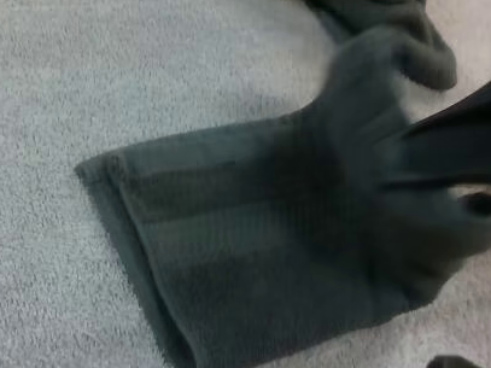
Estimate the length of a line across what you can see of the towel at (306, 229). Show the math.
Real size ~ 13.6 cm
Opposite edges: (257, 122), (352, 328)
Apparent size = sqrt((352 - 257)**2 + (328 - 122)**2) = 227 px
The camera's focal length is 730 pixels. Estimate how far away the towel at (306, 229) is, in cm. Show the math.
Depth = focal length * real size / apparent size = 730 * 13.6 / 227 = 43.7 cm
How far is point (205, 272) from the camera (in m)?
0.39
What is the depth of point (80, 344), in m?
0.34
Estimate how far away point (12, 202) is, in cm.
35.6
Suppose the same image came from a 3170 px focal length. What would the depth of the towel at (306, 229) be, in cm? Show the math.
Depth = focal length * real size / apparent size = 3170 * 13.6 / 227 = 189.9 cm
